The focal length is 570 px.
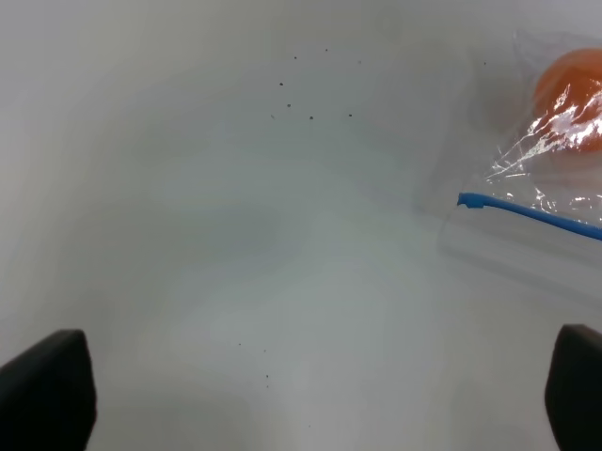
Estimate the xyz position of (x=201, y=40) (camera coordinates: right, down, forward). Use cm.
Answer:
(-8.4, -15.6, 49.3)

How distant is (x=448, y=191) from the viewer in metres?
0.447

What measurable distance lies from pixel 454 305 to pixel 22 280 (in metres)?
0.308

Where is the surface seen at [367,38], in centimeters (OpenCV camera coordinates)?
(5.9, -16.0, 50.1)

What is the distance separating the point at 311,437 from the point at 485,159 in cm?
25.2

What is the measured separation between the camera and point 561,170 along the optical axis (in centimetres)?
46.2

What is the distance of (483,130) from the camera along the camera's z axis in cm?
47.0

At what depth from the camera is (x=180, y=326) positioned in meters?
0.399

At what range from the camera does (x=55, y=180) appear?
1.439 feet

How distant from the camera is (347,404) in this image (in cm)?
38.3

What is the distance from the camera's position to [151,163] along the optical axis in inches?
17.60

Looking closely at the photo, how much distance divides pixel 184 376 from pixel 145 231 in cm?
11.1

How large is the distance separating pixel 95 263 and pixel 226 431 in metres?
0.151

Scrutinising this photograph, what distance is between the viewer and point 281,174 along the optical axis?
0.447m
